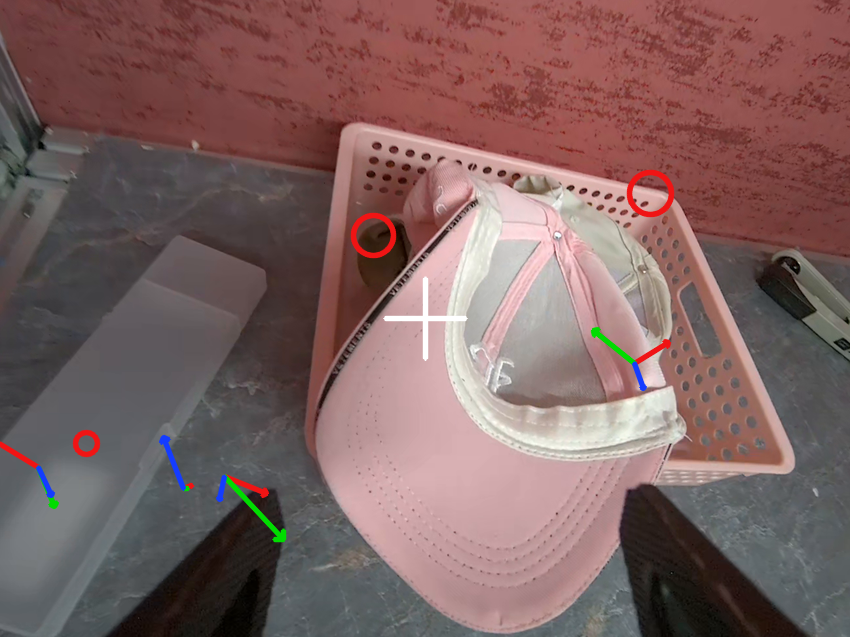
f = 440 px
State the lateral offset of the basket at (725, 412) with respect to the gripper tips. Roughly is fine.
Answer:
right 23 cm
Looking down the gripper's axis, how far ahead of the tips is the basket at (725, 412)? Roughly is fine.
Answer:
approximately 21 cm
